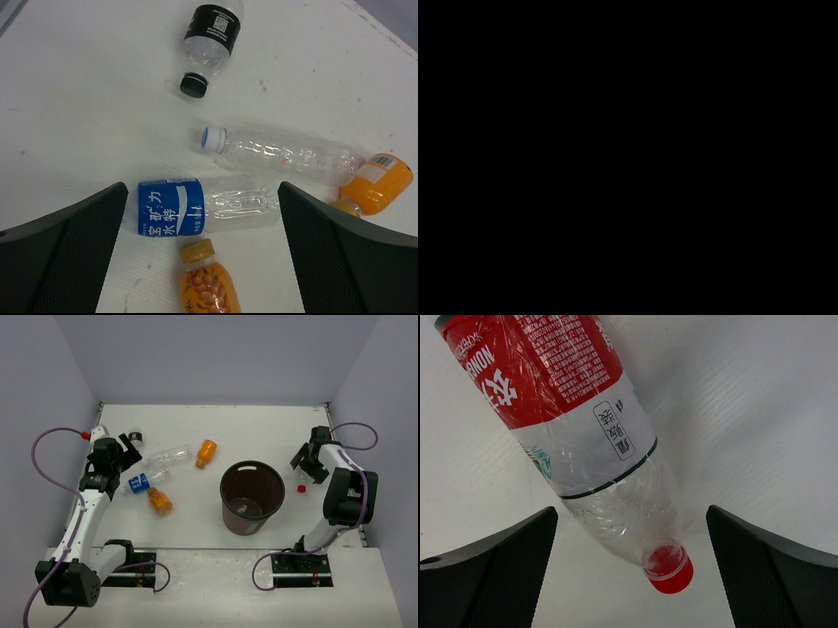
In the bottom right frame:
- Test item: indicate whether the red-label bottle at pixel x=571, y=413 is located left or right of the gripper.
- Left.
